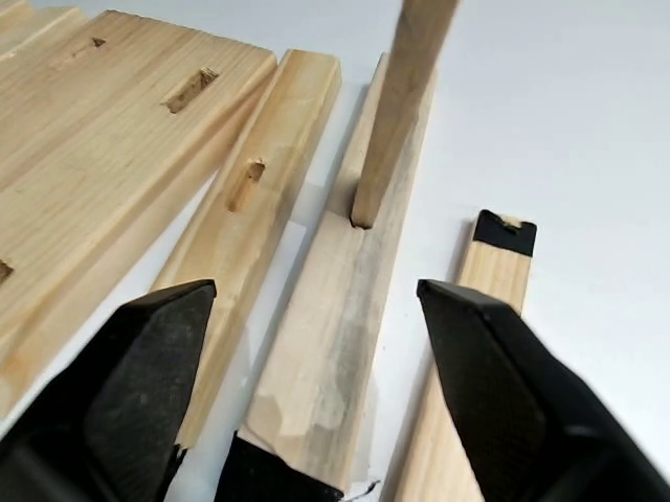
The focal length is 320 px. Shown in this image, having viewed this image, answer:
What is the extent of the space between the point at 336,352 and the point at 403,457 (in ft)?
0.14

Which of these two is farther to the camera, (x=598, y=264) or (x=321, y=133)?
(x=321, y=133)

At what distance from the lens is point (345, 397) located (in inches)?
4.22

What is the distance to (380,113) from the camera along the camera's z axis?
0.09m

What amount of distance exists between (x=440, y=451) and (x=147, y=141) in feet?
0.58

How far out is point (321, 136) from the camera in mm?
182

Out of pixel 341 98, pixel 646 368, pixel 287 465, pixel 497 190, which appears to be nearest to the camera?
pixel 287 465

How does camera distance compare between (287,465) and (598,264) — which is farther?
(598,264)

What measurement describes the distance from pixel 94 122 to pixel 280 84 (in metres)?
0.10

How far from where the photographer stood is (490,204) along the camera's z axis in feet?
0.53

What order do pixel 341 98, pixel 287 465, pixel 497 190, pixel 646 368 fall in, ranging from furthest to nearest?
pixel 341 98
pixel 497 190
pixel 646 368
pixel 287 465

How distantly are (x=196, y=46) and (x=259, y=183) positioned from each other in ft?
0.38

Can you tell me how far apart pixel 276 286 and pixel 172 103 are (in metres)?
0.12

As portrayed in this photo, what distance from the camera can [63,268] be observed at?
12.2cm

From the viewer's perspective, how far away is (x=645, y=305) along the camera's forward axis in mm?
133

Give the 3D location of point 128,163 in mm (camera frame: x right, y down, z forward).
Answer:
(-91, -49, 147)

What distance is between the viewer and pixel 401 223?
0.14 metres

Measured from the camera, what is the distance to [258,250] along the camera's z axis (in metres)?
0.13

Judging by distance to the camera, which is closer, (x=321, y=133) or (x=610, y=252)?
(x=610, y=252)

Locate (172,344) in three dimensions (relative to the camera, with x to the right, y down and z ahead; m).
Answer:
(-0.036, 0.018, 0.075)

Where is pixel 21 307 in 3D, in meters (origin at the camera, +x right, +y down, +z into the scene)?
(-0.111, 0.014, 0.115)

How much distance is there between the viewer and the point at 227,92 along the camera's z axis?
17.0 cm

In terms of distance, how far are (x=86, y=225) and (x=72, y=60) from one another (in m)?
0.14
